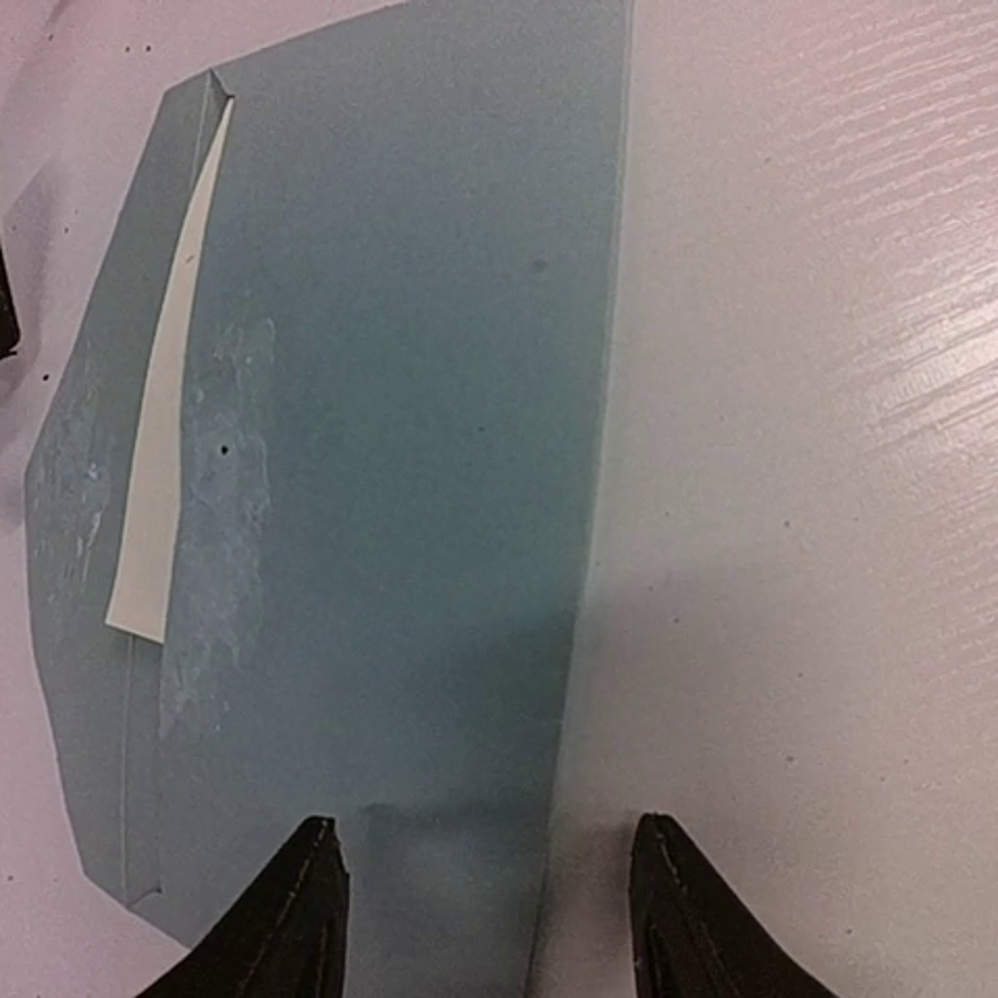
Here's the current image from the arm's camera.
> Gripper fingertips to the white strip at pixel [173, 396], straight line: more than 16 cm? True or false?
false
> To get to the white strip at pixel [173, 396], must the envelope at pixel [391, 416] move right or left in the picture?
left
> Would a 8 cm advance of the gripper push its fingertips past the spot where they're even with the envelope at pixel [391, 416]? True or false?
true
